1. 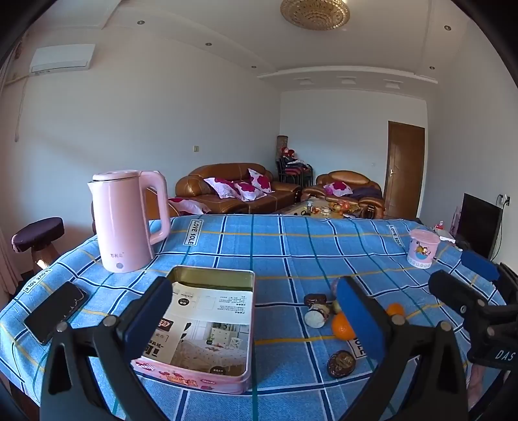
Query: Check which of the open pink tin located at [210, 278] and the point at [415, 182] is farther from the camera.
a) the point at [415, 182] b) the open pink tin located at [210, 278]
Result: a)
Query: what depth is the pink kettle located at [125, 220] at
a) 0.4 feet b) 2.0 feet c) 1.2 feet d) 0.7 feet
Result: c)
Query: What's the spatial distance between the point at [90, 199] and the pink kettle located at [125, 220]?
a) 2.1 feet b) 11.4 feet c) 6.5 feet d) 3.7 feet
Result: c)
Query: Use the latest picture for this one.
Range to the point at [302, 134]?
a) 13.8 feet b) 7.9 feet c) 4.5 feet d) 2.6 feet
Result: a)
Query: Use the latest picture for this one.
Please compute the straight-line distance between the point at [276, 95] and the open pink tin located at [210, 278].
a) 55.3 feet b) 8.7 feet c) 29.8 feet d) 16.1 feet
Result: d)
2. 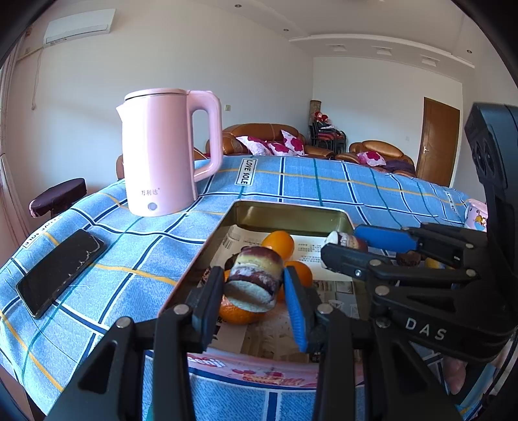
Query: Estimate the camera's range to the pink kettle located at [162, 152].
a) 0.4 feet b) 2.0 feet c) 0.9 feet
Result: c)
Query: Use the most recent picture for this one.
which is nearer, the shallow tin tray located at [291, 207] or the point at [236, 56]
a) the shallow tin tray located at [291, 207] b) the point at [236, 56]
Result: a)
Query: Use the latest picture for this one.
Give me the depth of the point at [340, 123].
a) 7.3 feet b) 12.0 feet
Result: b)
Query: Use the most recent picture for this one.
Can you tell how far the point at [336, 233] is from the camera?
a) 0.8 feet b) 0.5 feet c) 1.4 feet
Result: b)
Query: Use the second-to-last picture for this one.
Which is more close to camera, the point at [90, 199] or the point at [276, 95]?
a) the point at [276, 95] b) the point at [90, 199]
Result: b)
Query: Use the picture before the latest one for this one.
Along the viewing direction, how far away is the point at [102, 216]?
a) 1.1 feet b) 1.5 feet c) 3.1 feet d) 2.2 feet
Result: a)
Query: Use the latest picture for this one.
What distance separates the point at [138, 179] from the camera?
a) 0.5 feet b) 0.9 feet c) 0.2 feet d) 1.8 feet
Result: b)
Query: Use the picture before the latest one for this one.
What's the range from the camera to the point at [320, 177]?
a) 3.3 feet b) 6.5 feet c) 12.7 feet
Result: c)
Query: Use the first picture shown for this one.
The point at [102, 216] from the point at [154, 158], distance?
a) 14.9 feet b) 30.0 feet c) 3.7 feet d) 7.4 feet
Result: d)
